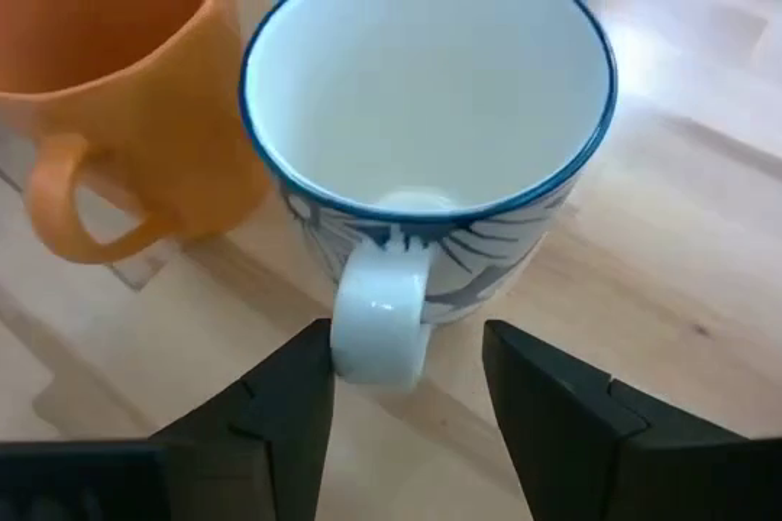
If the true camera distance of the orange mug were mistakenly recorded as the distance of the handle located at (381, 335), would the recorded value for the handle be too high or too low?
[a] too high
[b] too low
a
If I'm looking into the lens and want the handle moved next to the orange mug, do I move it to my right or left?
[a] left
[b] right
b
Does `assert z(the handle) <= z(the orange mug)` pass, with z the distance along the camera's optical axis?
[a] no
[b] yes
b
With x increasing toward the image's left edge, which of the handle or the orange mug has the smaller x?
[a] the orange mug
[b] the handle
b
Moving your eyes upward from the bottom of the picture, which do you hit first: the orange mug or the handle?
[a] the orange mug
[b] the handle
b
